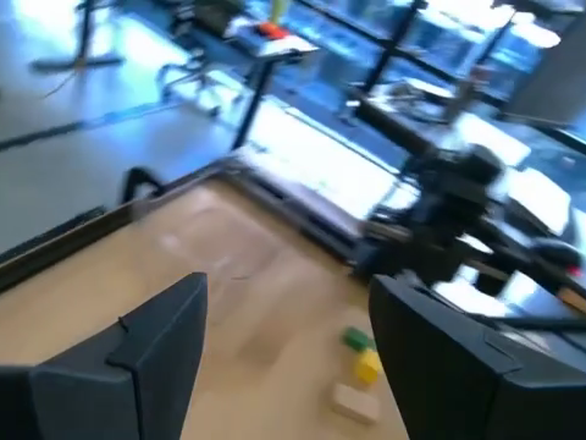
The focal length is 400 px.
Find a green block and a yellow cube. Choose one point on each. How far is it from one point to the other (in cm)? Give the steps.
Green block: pixel (357, 340), depth ≈ 58.0 cm
Yellow cube: pixel (368, 370), depth ≈ 53.9 cm
Offset in the image plane ≈ 3.0 cm
Depth offset = 58.0 - 53.9 = 4.1 cm
Straight-line distance = √(offset in the image plane² + depth offset²) = √(3.0² + 4.1²) = 5.1 cm
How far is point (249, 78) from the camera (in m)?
3.434
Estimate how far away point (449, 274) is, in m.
0.487
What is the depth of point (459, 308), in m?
0.699
